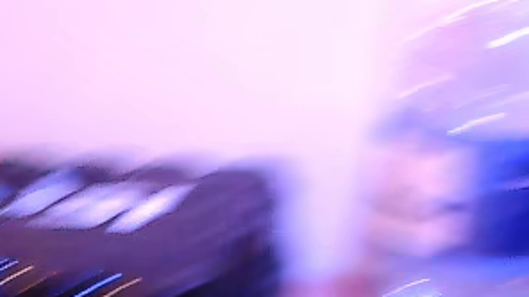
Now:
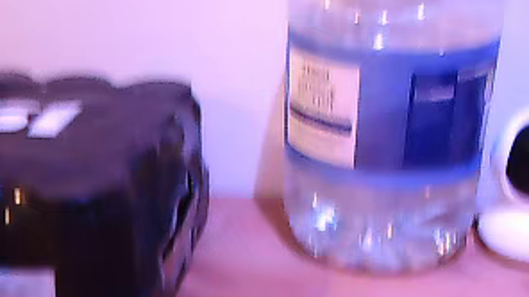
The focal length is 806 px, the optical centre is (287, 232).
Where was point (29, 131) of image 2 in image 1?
[110, 226]
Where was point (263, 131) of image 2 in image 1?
[342, 220]
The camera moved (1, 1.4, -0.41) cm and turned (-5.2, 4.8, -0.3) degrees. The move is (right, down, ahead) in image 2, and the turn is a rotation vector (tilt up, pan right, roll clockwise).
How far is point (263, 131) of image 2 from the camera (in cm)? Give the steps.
Match in image 1: (342, 220)
Lens distortion: small
Without the rotation = (342, 220) rotated by (5.2, -4.8, 0.3) degrees = (275, 147)
Disparity in y = 147 − 131 = 16 px
Pixels from centre = 147 − 232 = -85 px
Depth = (focal length × move down − pixels from centre × move ahead) ÷ disparity = (806 × 1.4 − (-85) × (-0.41)) ÷ 16 = (1128.4 − 34.85) ÷ 16 = 1093.55 ÷ 16 = 68.3 cm
